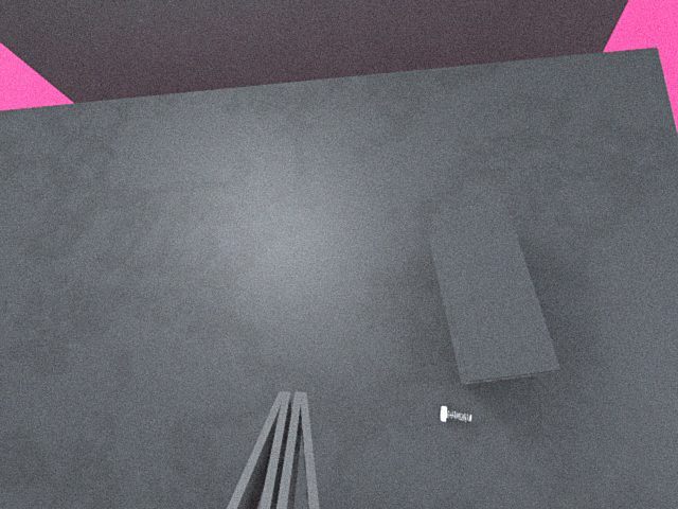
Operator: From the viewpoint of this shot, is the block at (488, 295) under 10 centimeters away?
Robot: No.
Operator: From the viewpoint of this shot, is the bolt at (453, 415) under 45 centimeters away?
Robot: Yes.
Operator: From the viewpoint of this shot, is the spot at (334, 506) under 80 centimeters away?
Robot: Yes.
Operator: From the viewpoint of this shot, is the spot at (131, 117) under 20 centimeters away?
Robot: No.
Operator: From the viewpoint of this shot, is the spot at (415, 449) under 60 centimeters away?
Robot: Yes.
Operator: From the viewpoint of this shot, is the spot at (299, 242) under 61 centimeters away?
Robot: Yes.
